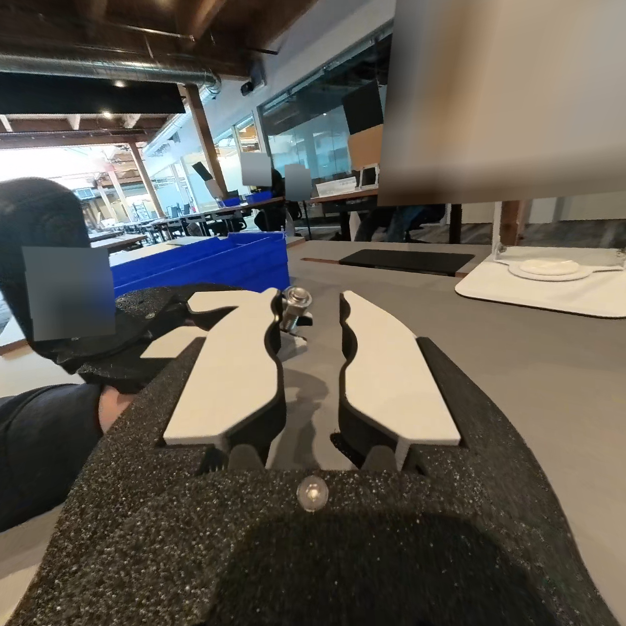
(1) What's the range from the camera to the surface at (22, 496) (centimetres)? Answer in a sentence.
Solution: The range from the camera to the surface at (22, 496) is 17.9 centimetres.
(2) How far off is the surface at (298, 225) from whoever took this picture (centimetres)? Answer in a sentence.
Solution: In camera coordinates, the surface at (298, 225) has a depth of 496.2 centimetres.
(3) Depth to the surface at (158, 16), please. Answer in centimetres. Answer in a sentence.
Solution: The camera is separated from the surface at (158, 16) by 374.0 centimetres.
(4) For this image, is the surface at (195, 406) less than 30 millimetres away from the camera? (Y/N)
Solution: N
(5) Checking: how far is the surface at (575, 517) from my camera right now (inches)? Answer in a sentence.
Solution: From where the picture was taken, the surface at (575, 517) is about 5.1 inches away.
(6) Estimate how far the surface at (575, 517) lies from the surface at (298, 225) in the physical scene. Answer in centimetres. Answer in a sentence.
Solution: A straight line from the surface at (298, 225) to the surface at (575, 517) would be 515.8 centimetres long.
